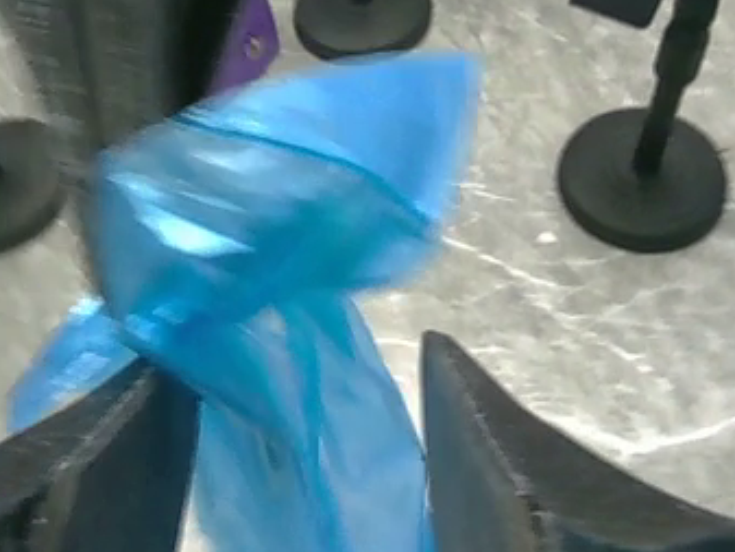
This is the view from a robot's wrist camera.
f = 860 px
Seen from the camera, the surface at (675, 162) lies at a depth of 565 mm.
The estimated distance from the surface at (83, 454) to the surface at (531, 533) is 48 mm.
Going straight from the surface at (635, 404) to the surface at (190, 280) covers 437 mm.
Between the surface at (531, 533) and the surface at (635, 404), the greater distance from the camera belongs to the surface at (635, 404).
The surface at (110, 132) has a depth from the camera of 113 mm.
